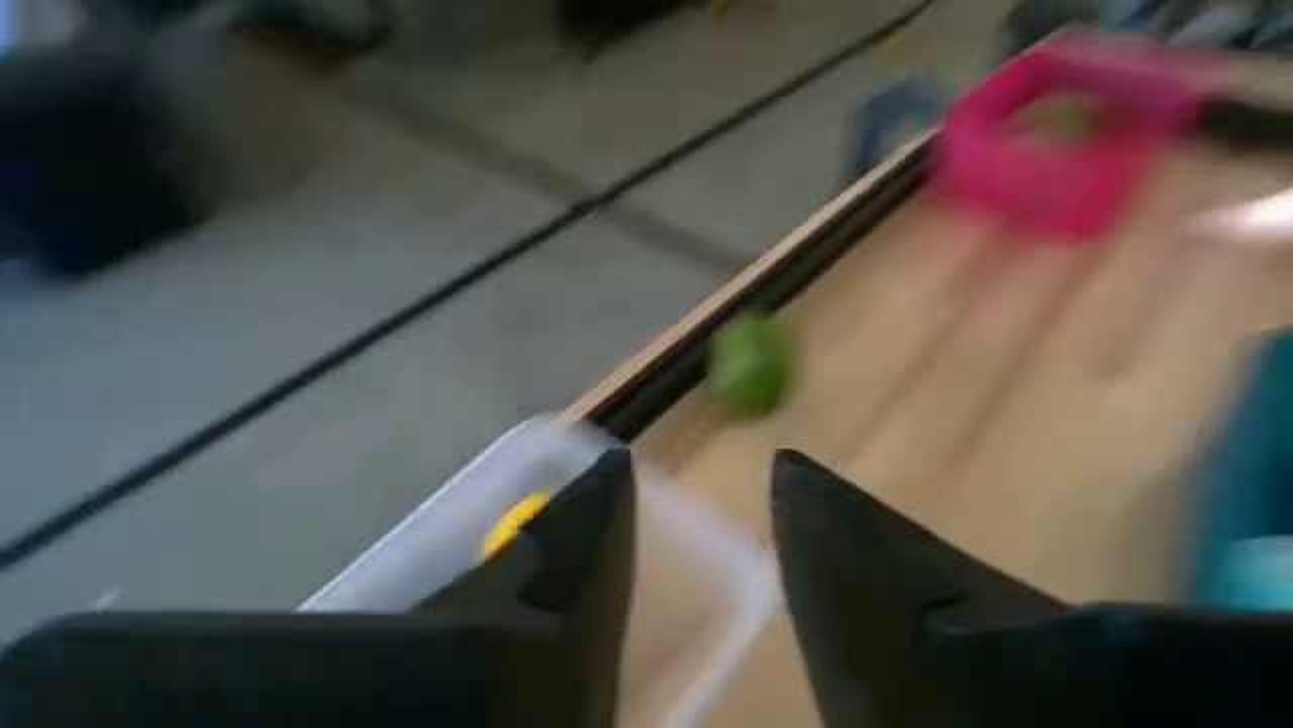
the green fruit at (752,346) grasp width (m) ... 0.043
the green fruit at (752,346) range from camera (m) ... 0.338
